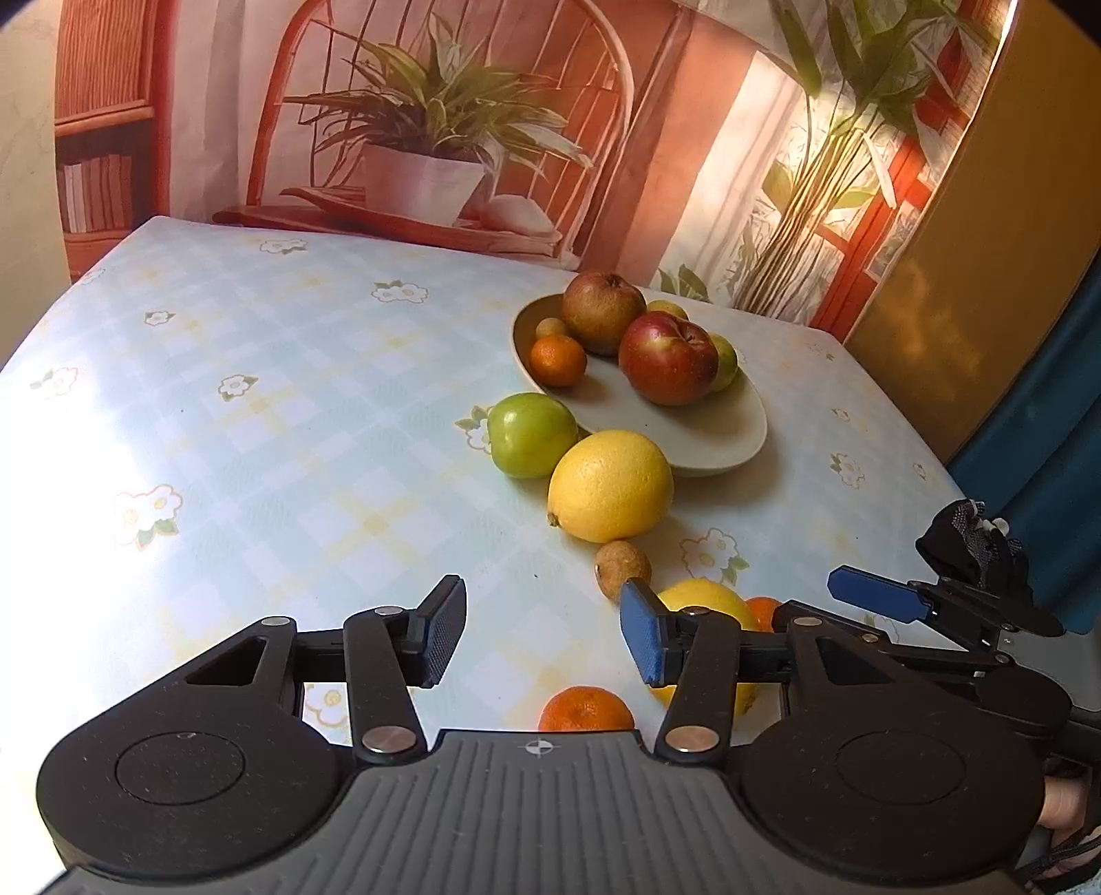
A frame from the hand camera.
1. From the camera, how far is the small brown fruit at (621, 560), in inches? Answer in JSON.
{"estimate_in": 9.1}
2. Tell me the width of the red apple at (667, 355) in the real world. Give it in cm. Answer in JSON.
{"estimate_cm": 6.8}
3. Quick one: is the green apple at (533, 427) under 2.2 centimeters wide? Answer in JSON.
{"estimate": false}
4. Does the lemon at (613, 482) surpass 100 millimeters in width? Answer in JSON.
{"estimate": false}
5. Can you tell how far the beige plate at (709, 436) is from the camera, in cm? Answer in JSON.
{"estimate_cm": 35.3}
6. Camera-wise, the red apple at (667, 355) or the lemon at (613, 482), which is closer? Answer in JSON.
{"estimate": "lemon"}
